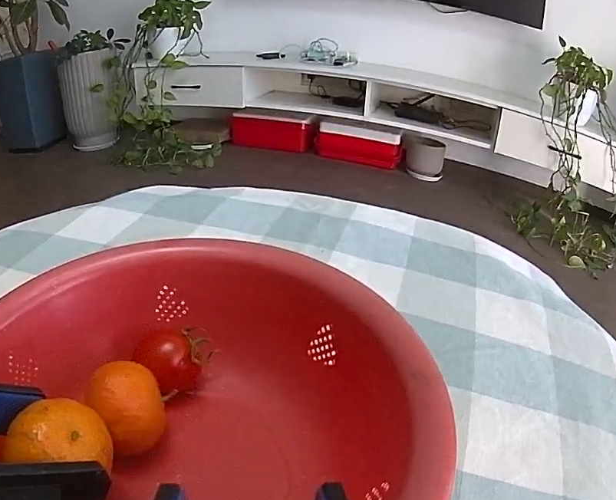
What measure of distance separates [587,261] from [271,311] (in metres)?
1.614

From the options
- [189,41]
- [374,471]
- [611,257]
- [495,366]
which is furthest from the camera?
[189,41]

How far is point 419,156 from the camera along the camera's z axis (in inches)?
74.05

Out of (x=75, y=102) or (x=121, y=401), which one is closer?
(x=121, y=401)

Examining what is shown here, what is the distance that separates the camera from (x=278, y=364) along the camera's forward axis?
0.693 ft

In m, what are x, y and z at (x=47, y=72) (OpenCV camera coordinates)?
(-1.226, -0.979, 1.993)

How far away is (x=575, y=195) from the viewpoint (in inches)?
60.74

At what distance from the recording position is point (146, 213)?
379mm

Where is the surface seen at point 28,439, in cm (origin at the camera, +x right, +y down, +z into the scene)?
(-8.5, 5.4, 11.6)

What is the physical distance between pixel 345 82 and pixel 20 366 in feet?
6.573

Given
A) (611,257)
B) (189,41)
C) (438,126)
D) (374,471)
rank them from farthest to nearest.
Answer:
(189,41) → (438,126) → (611,257) → (374,471)

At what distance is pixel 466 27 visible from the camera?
1.768m

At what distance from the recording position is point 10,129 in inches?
82.57

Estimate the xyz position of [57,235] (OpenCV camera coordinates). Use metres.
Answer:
(-0.198, -0.021, 0.343)

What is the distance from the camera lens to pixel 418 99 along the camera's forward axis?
1.900 metres

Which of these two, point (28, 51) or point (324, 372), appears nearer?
point (324, 372)

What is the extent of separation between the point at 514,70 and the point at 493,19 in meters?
0.234

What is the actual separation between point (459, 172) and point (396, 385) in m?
2.062

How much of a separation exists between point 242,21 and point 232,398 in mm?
2107

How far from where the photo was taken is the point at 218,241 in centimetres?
22.8

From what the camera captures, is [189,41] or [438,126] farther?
[189,41]

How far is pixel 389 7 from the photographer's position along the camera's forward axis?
5.955 feet

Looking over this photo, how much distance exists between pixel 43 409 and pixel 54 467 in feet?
0.103
